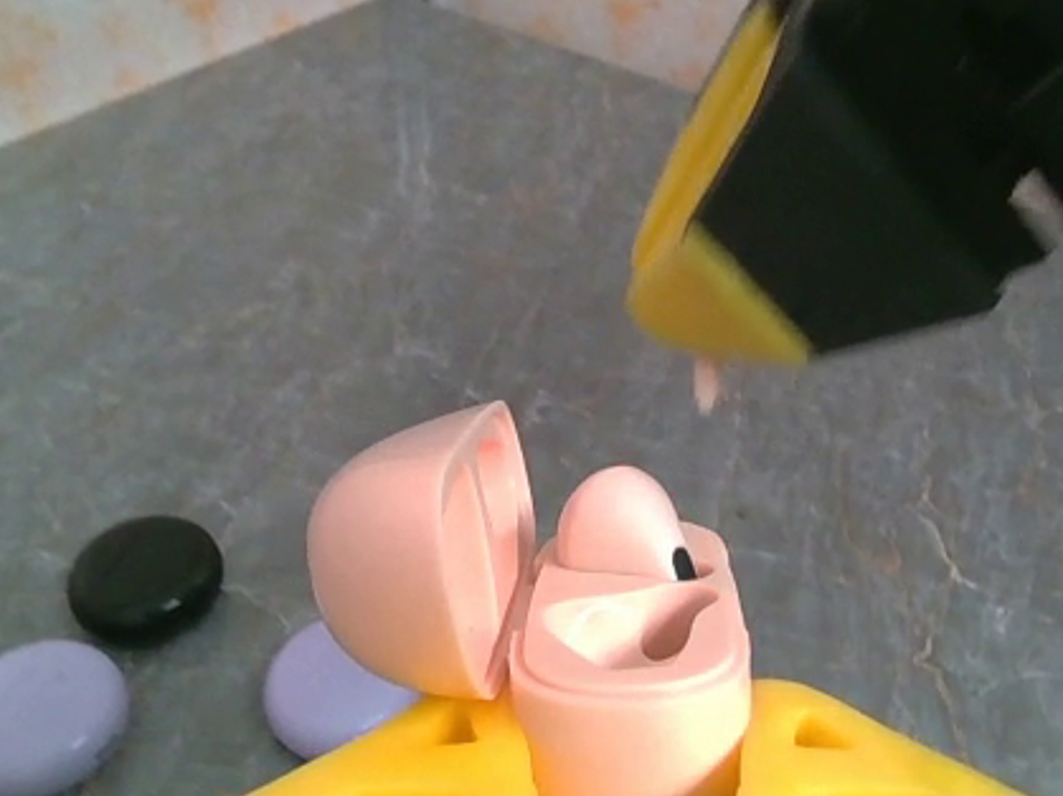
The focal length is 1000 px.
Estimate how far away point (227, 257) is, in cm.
50.8
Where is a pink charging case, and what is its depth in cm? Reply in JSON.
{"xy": [612, 635], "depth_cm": 8.6}
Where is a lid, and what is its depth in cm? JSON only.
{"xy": [424, 523], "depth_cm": 7.7}
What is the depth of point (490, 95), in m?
0.68
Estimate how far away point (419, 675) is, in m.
0.08
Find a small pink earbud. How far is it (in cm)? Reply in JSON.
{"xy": [617, 528], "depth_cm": 9.8}
